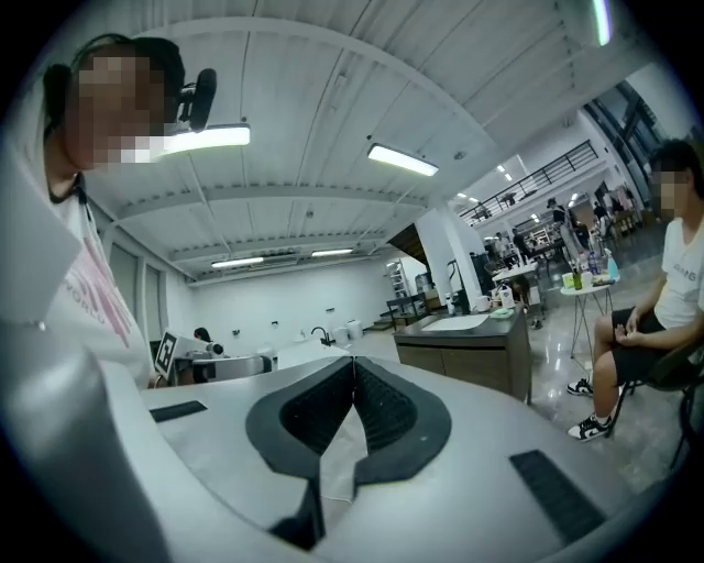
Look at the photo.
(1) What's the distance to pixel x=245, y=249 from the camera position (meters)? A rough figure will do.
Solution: The camera is 3.26m from pixel x=245, y=249.
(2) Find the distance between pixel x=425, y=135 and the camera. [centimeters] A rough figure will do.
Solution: Its depth is about 175cm.
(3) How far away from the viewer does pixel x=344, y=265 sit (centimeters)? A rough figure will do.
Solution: Roughly 584cm.
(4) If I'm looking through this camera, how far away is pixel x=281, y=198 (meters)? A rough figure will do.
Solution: 2.13m from the camera.
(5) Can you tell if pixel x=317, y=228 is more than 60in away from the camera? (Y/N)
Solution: Y
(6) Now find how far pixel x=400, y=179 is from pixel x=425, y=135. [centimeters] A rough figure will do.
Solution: Close to 95cm.
